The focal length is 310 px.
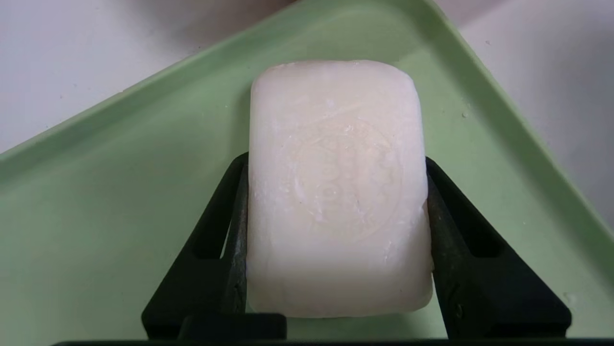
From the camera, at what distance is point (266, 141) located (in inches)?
4.08

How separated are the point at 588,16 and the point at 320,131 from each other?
14.9cm

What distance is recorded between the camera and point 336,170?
0.100 metres

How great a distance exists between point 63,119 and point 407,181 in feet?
0.477

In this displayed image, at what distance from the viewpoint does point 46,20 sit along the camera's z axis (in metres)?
0.143

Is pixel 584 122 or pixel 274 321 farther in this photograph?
pixel 584 122

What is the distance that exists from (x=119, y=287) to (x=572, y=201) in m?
0.182

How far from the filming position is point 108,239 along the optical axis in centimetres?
12.2

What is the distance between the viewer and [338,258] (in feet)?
0.309

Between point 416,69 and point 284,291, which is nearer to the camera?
point 284,291

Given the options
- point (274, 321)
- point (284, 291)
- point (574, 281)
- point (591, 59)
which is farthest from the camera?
point (591, 59)

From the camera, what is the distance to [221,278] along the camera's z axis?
0.073 meters

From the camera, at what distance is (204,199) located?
0.126 m

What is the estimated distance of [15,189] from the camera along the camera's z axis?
0.410 feet

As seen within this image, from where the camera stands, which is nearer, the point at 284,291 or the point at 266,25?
the point at 284,291

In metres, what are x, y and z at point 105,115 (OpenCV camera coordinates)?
(-0.080, -0.022, 0.124)

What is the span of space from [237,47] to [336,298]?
0.106 m

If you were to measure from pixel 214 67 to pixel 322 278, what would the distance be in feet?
0.317

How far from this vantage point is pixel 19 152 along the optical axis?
11.8cm

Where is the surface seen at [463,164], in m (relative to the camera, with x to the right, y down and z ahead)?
(0.067, -0.003, 0.129)

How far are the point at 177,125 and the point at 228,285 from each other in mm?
83

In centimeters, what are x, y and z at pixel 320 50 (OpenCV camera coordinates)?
(0.7, -5.4, 13.9)

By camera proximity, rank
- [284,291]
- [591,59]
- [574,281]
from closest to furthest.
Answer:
[284,291]
[574,281]
[591,59]
